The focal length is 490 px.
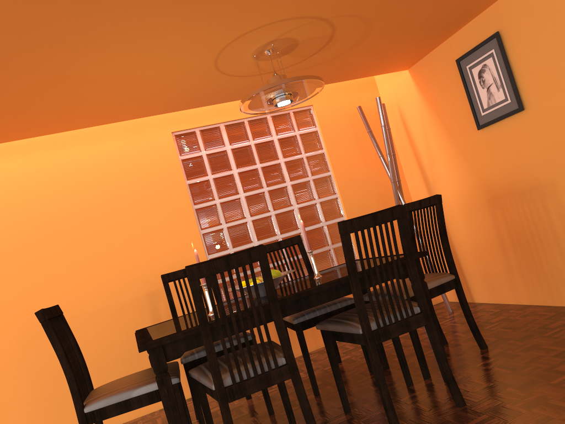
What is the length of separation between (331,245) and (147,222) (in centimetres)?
131

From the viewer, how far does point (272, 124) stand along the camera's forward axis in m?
3.59

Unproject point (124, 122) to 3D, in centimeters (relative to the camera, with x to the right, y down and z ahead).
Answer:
(-105, -60, 325)

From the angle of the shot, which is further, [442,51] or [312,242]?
[312,242]

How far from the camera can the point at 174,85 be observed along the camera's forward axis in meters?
2.51

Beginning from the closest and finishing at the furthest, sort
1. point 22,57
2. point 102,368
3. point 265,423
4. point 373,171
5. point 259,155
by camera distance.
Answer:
point 22,57 < point 265,423 < point 102,368 < point 259,155 < point 373,171

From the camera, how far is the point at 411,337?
2.27m

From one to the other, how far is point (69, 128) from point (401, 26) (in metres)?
1.89

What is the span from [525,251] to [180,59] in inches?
87.7

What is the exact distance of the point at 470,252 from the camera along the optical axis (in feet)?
11.0

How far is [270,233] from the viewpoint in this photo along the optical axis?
136 inches

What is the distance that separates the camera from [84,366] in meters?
2.11

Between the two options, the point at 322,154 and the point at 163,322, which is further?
the point at 322,154

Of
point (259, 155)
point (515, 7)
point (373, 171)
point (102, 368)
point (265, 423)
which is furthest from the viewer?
point (373, 171)

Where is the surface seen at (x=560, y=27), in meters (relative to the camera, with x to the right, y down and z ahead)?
(1.34, -0.89, 2.36)

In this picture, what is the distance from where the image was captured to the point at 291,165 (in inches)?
141

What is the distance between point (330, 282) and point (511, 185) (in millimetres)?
1525

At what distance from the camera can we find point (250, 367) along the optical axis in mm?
1681

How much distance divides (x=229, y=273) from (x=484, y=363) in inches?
52.5

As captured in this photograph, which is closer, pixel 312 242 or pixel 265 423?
pixel 265 423

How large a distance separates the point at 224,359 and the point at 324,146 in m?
2.17

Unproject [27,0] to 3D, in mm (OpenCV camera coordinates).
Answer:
(-780, -647, 1500)

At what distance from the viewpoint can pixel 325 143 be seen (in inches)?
145
